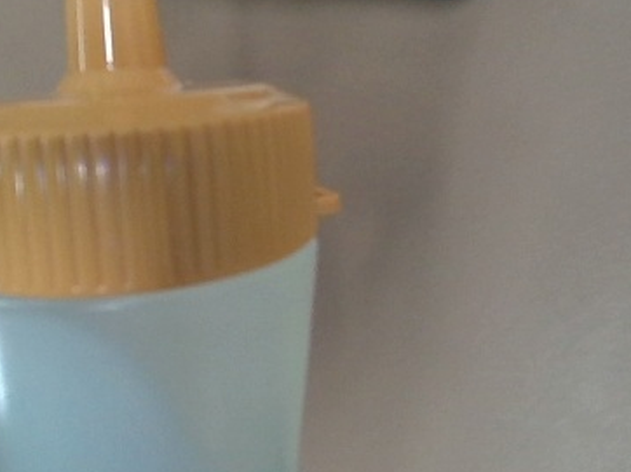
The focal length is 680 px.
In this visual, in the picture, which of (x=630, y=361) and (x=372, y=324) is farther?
(x=372, y=324)

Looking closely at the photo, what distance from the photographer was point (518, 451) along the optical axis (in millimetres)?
351

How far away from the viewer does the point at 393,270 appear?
32.9cm

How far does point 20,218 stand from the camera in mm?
74

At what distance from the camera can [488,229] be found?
30.6cm

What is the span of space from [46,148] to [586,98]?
24.4 centimetres

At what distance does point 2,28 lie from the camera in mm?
339

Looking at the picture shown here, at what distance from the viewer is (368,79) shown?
11.52 inches

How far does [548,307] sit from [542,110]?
3.52 inches

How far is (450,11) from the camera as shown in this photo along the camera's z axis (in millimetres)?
272

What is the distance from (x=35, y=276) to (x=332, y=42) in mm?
236

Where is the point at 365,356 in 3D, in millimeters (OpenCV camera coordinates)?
(24, 61, 355)

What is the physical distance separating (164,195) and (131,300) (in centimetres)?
1.3

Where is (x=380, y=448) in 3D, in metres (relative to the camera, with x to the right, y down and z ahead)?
(0.034, 0.115, 0.377)

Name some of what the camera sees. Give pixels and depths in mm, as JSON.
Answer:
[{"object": "bottle", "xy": [131, 380], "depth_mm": 83}]

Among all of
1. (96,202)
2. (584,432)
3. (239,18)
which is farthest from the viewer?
(584,432)

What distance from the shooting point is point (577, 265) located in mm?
301

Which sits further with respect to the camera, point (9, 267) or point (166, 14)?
point (166, 14)
